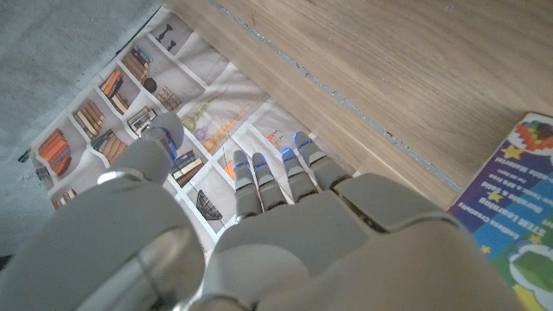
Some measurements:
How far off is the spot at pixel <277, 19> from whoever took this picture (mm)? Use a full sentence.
The distance from the camera to the spot at pixel <277, 19> is 349 millimetres.
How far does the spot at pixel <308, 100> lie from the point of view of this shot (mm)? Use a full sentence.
Measured from the camera, the spot at pixel <308, 100> is 498 millimetres away.
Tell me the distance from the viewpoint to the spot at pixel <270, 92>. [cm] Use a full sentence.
In this image, the depth of the spot at pixel <270, 92> is roughly 63.2 centimetres.
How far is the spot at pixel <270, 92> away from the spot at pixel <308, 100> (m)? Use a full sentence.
The spot at pixel <308, 100> lies at a distance from the spot at pixel <270, 92> of about 0.180 metres.
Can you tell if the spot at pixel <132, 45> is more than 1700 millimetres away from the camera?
no
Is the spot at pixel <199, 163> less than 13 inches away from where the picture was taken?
no
